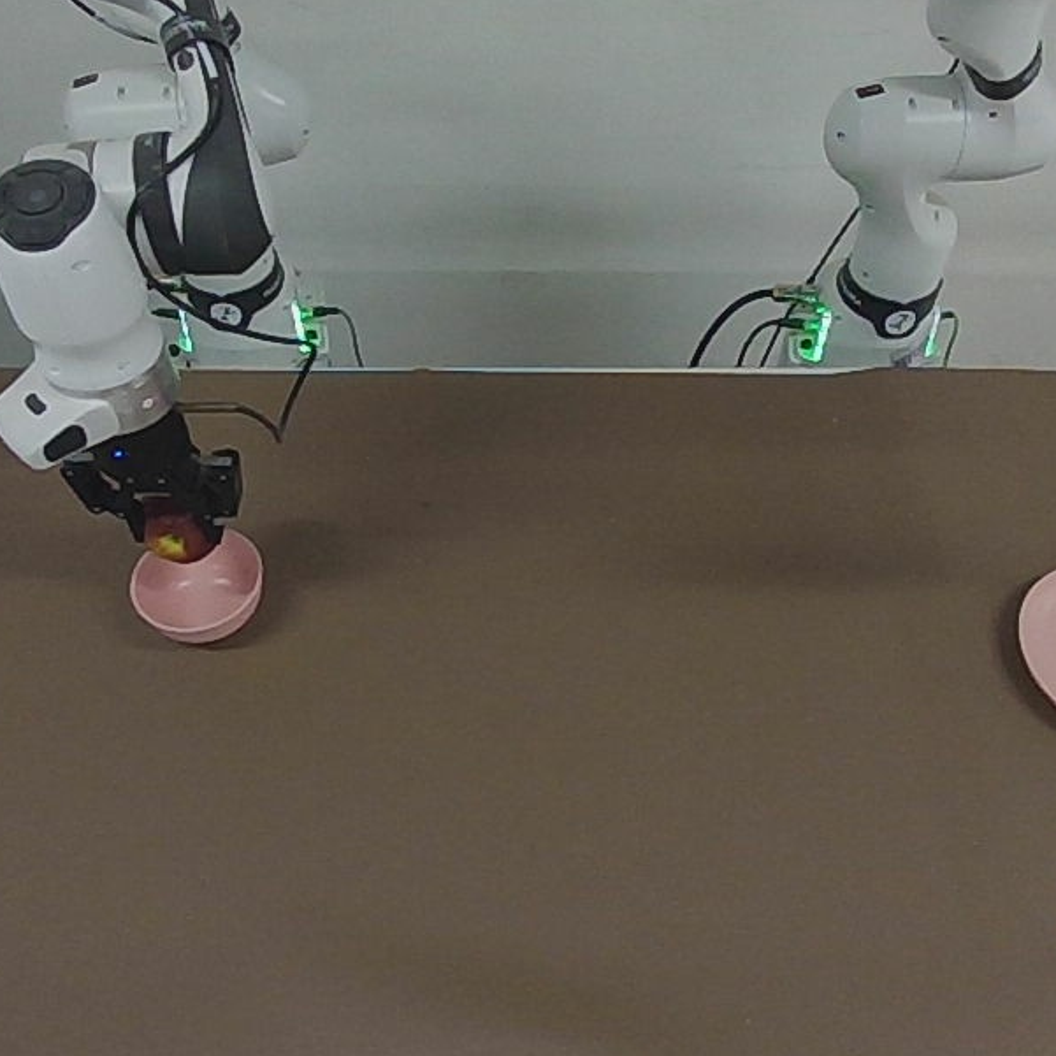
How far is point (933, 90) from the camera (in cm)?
110.7
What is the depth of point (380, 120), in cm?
168.0
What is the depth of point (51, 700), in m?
0.980
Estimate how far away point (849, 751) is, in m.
0.964
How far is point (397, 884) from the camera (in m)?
0.884
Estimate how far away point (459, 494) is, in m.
1.134
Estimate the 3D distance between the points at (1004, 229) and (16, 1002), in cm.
183.4
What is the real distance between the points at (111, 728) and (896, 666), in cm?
72.3
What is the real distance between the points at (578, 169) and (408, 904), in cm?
129.1
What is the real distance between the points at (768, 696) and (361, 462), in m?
0.494
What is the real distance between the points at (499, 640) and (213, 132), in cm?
50.0
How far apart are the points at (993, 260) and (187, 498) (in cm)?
159.3
